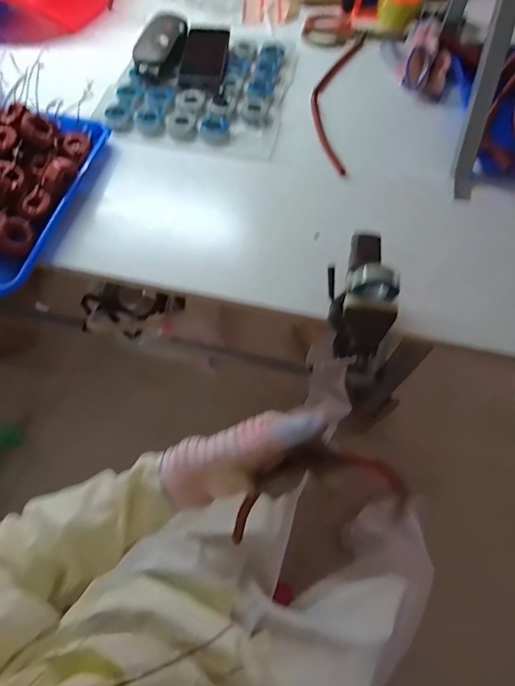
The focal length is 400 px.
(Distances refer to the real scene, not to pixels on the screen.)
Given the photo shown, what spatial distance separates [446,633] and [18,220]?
1.17m

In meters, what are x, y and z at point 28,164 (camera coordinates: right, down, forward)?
(-0.326, -0.254, 0.562)

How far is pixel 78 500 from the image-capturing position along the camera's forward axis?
14.21 inches

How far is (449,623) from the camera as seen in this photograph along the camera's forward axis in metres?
0.90

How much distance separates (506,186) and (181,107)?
516 mm

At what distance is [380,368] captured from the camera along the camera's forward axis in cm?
87.3

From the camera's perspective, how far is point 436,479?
113.2cm

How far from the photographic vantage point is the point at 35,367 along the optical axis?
1.26 meters

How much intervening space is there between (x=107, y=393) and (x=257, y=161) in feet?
3.00

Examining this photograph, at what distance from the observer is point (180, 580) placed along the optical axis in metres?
0.51

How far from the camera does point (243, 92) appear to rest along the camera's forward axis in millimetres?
676

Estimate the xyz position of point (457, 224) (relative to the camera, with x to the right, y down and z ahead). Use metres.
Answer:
(0.299, -0.177, 0.591)

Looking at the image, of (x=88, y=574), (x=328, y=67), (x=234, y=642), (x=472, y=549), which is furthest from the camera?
(x=472, y=549)

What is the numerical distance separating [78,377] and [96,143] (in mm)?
841

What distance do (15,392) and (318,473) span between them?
118.7 centimetres

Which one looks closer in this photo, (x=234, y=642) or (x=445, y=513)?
(x=234, y=642)

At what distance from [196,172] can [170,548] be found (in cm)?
55.0

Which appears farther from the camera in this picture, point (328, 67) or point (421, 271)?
point (328, 67)

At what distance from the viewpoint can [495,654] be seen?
0.79 meters

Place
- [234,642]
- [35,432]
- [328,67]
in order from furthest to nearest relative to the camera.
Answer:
[35,432]
[328,67]
[234,642]

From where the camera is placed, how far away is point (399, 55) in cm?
71.7

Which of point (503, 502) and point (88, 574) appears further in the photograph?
point (503, 502)

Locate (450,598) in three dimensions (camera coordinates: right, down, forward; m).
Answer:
(0.455, 0.602, 0.932)
